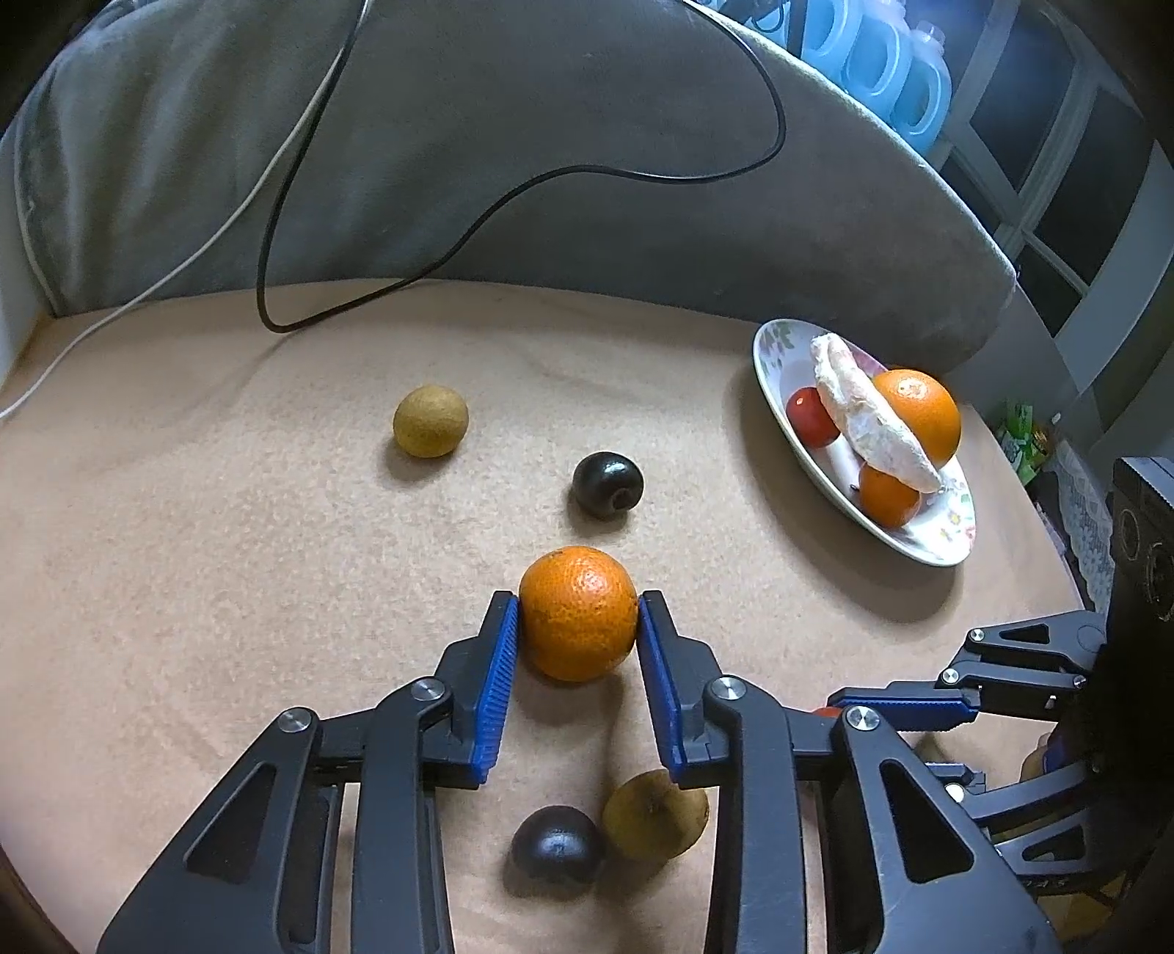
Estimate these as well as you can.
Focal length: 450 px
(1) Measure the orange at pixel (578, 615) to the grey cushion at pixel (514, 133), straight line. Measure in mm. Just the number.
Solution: 208
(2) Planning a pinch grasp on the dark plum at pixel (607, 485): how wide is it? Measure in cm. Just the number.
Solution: 2.4
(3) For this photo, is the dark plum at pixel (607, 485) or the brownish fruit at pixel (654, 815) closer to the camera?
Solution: brownish fruit
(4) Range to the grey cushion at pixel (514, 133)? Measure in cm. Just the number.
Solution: 16.3
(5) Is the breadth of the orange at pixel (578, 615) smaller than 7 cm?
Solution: Yes.
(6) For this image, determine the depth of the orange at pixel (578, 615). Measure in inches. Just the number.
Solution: 4.2
